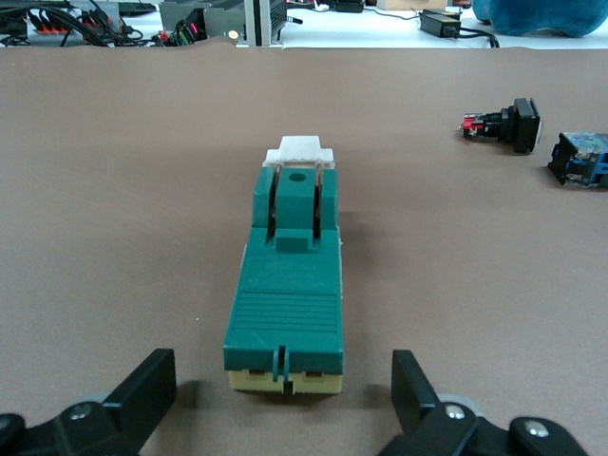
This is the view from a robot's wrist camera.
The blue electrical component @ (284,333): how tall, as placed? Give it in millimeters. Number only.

50

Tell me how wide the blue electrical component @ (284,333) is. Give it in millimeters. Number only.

44

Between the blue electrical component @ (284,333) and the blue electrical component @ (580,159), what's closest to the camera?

blue electrical component @ (284,333)

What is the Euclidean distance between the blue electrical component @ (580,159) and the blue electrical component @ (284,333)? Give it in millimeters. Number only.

267

